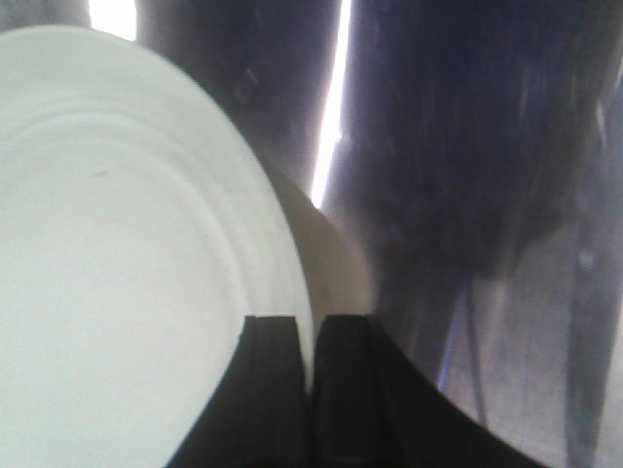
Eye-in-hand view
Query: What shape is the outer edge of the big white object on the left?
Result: Its outer edge is curved, like part of a circle or oval.
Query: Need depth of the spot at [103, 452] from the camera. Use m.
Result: 0.155 m
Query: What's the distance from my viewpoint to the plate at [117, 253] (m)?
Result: 0.156 m
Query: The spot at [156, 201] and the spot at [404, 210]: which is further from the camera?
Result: the spot at [404, 210]
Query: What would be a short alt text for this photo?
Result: White plate over a dark, shiny surface
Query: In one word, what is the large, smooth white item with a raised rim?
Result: Plate
